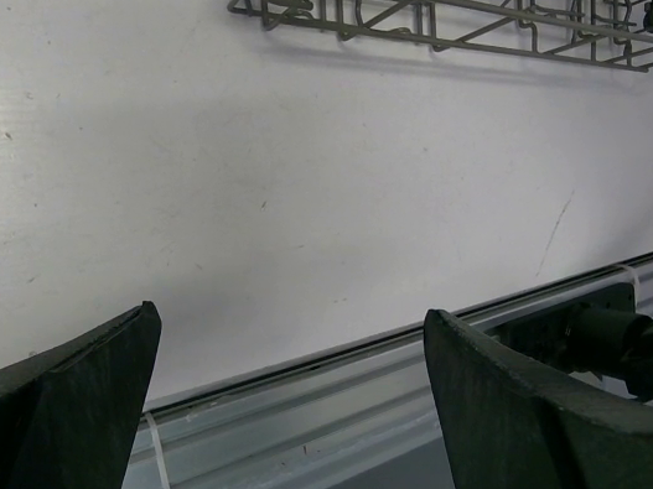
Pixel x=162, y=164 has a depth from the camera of 0.291 m.
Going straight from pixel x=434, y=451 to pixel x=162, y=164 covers 0.318 m.
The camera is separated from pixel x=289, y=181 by 0.334 m.
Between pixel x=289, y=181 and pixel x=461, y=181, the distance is 0.161 m.
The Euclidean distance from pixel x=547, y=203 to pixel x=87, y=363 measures 0.460 m.
